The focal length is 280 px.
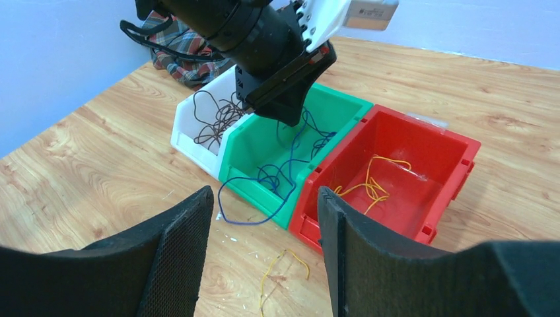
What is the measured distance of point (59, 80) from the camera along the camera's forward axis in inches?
24.25

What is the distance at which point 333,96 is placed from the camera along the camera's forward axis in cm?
37.5

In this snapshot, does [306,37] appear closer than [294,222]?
Yes

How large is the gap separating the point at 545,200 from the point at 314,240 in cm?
26.4

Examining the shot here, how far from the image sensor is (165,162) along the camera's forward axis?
0.461m

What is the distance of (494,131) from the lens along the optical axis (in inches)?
15.19

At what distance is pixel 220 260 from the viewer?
333mm

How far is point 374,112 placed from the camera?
0.337 meters

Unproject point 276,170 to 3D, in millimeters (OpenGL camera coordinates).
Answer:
(-1, -19, -401)

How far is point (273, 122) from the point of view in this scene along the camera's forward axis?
39.2 centimetres

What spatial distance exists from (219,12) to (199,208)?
14.9cm

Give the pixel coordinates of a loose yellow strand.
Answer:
(284, 251)

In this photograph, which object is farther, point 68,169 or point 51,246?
point 68,169

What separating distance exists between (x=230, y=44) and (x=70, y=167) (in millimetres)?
438

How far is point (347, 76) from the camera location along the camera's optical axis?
527 mm

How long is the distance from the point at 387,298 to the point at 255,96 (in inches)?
8.93

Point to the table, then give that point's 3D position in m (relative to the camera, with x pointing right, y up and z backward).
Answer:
[245,214], at (-0.041, -0.075, -0.368)

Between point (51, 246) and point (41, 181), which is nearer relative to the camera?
point (51, 246)

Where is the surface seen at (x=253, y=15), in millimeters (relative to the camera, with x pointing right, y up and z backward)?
(-18, 107, -215)
